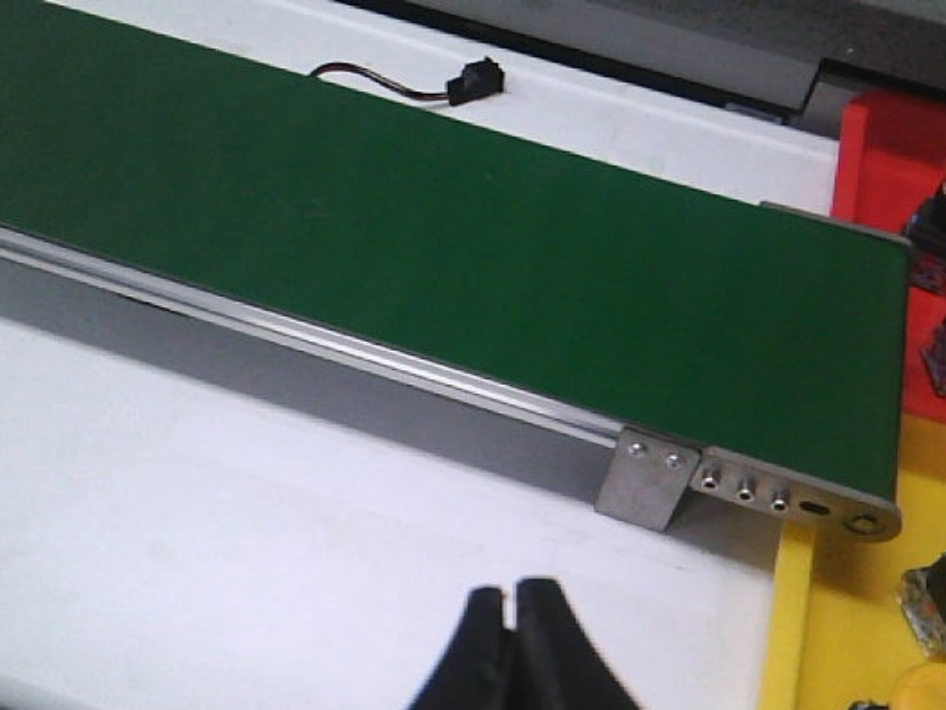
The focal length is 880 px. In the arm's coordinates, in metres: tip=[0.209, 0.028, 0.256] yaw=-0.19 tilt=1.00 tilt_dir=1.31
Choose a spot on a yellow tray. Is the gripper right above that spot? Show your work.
Yellow tray: pixel (842, 646)
Where the gripper would land: below the image
Offset right in the image ≈ 0.162 m
Offset up in the image ≈ 0.102 m
Image right, in the arm's axes = (cos(yaw), sin(yaw)) = (cos(-0.19), sin(-0.19)) = (0.982, -0.189)
Image up, in the arm's axes = (-sin(yaw), cos(yaw)) = (0.189, 0.982)
Move = offset right * image right + offset up * image up = 0.162 * (0.982, -0.189) + 0.102 * (0.189, 0.982) = (0.178, 0.070) m
New position = tip + move = (0.209, 0.028) + (0.178, 0.070) = (0.387, 0.098) m
Length of the move = sqrt(0.178^2 + 0.070^2) = 0.191 m
Lined up (within 0.02 m)? 0.191 >= 0.02, so no
